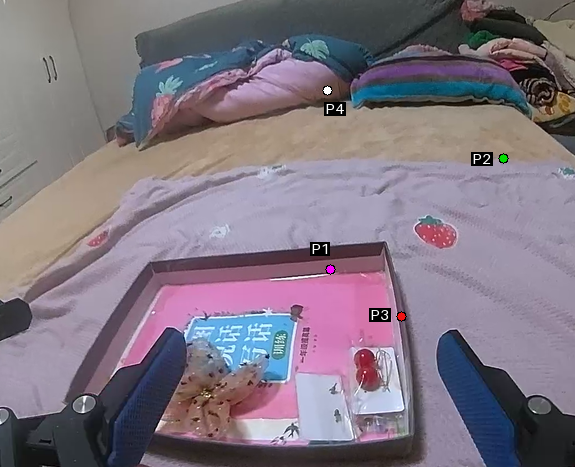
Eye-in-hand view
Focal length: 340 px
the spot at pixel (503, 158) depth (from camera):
563 millimetres
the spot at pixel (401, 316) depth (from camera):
274 millimetres
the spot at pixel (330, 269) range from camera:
387 millimetres
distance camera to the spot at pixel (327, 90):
1214 millimetres
